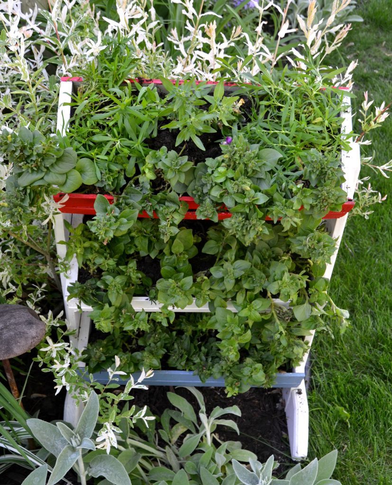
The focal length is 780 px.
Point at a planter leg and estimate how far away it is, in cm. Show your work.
Position in the image: (297, 420)
Edges: (295, 387), (299, 459)
Apparent span = √((299 - 295)² + (459 - 387)²) = 72 px
Actual span ≈ 19.7 cm
Depth = focal length × actual span / apparent span = 780 × 19.7 / 72 = 213.4 cm
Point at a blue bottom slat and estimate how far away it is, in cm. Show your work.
Position in the image: (196, 381)
Edges: (95, 378), (301, 379)
Apparent span = √((301 - 95)² + (379 - 378)²) = 206 px
Actual span ≈ 54.9 cm
Depth = focal length × actual span / apparent span = 780 × 54.9 / 206 = 207.9 cm
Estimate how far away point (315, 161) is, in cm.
164.5
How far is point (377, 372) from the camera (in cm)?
228.4
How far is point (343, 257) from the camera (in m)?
2.580
